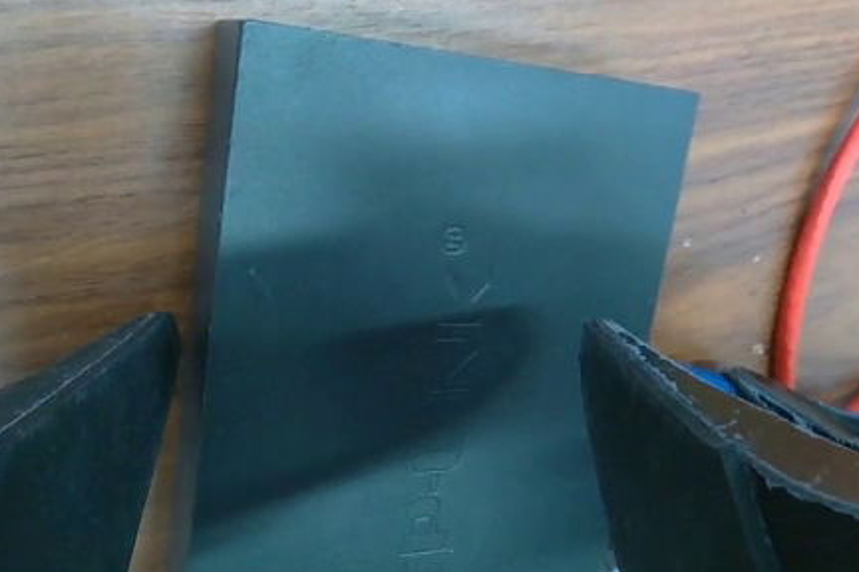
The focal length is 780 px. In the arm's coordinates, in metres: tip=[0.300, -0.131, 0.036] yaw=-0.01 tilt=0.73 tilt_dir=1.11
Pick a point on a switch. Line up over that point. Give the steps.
Switch: at (446, 181)
Where the gripper would land: (374, 333)
Error right in the picture ~ 0.015 m
Error up in the picture ~ 0.029 m
Picture right, in the arm's axes = (cos(yaw), sin(yaw)) = (cos(-0.01), sin(-0.01)) = (1.000, -0.010)
Picture up, in the arm's axes = (-sin(yaw), cos(yaw)) = (0.010, 1.000)
Move = error right * picture right + error up * picture up = 0.015 * (1.000, -0.010) + 0.029 * (0.010, 1.000) = (0.015, 0.029) m
New position = tip + move = (0.300, -0.131) + (0.015, 0.029) = (0.315, -0.102) m
Distance to move = sqrt(0.015**2 + 0.029**2) = 0.033 m
Already lined up (within 0.02 m)? 0.033 >= 0.02, so no
